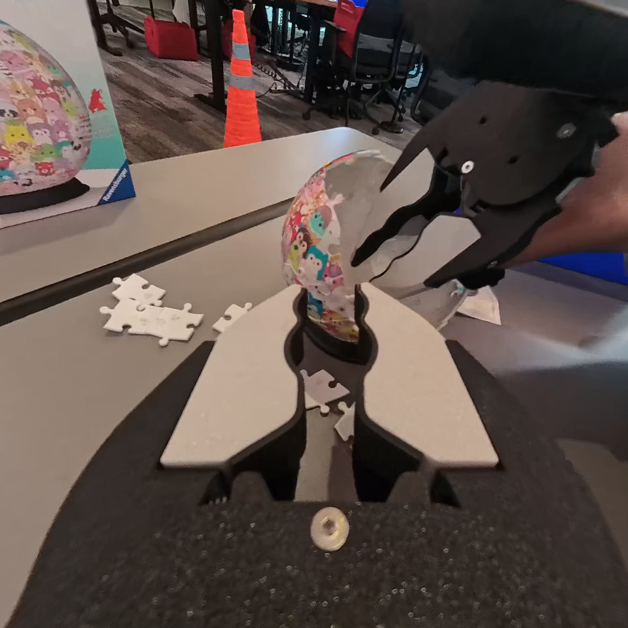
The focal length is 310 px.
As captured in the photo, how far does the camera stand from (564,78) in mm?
99

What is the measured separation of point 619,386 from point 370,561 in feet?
1.081

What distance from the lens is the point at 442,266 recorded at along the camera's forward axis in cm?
17.1

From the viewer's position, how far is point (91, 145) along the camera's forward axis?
28.7cm

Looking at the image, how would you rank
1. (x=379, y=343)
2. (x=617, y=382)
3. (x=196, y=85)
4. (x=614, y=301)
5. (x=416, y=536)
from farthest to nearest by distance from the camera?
(x=196, y=85)
(x=614, y=301)
(x=617, y=382)
(x=379, y=343)
(x=416, y=536)

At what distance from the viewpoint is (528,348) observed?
26.8cm

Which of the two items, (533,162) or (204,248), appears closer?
(533,162)

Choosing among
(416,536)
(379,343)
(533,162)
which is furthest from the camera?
(533,162)

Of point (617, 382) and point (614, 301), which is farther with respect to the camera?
point (614, 301)

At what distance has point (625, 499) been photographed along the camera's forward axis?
0.614 feet

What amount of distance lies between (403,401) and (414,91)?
16.894 feet

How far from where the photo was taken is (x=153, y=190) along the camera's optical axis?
1.159ft

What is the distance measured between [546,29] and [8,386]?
0.943 feet

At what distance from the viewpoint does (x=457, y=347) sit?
8.9 centimetres

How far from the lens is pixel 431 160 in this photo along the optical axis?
0.591 feet

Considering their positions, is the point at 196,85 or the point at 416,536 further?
the point at 196,85

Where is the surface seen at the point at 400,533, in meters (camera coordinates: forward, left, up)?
(0.048, -0.014, -0.034)

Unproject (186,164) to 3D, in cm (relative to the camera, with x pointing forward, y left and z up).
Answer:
(40.8, 15.9, 18.9)

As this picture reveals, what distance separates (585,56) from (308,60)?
3539 millimetres

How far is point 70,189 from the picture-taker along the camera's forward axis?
0.296 meters

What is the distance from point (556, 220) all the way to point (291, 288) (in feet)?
0.494

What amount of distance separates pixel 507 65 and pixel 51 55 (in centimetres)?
30.8

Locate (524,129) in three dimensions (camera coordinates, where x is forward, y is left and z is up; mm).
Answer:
(137, -98, 85)
